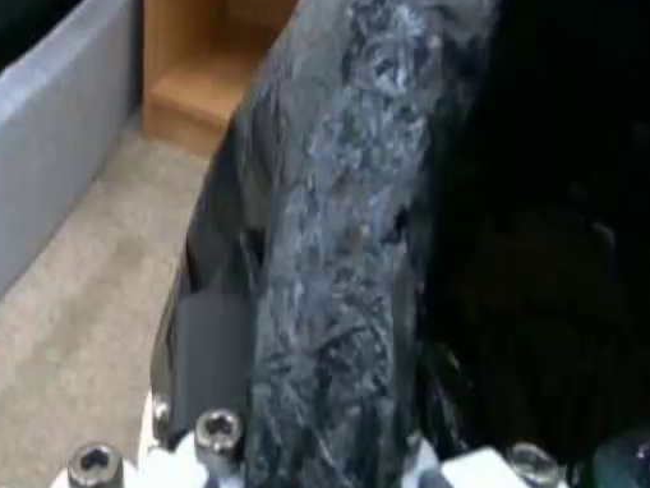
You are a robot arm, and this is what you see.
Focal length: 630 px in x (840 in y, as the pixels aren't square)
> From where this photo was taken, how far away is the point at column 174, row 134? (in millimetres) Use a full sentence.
The point at column 174, row 134 appears at a camera distance of 956 mm.
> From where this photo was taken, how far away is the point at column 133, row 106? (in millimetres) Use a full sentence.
The point at column 133, row 106 appears at a camera distance of 956 mm.
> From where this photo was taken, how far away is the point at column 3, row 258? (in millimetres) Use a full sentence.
The point at column 3, row 258 appears at a camera distance of 674 mm.
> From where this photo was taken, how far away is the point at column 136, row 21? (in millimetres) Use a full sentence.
The point at column 136, row 21 appears at a camera distance of 914 mm.
